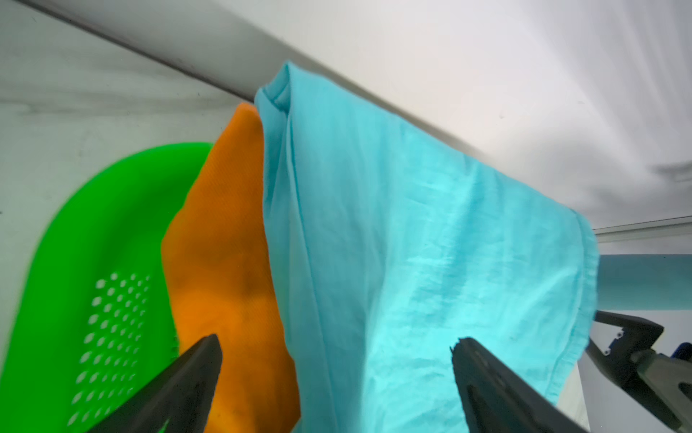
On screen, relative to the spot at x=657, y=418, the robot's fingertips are higher.
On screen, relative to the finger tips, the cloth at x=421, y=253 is higher.
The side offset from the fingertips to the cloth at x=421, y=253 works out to 47 mm to the right.
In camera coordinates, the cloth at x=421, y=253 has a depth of 146 mm.
